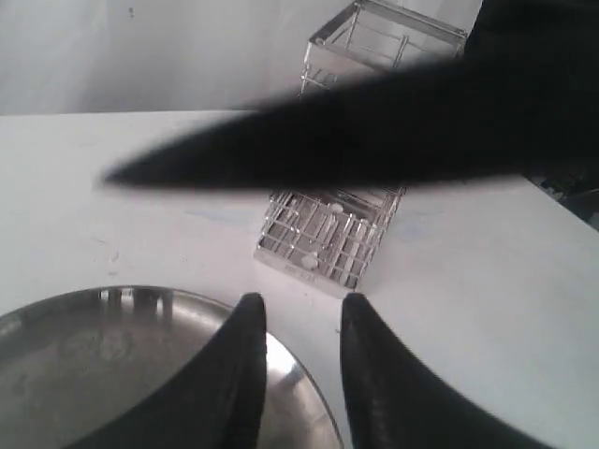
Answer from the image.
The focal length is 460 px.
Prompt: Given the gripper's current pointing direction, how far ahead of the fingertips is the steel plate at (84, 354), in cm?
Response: It's 15.6 cm.

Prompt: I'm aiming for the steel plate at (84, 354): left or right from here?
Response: The steel plate at (84, 354)? left.

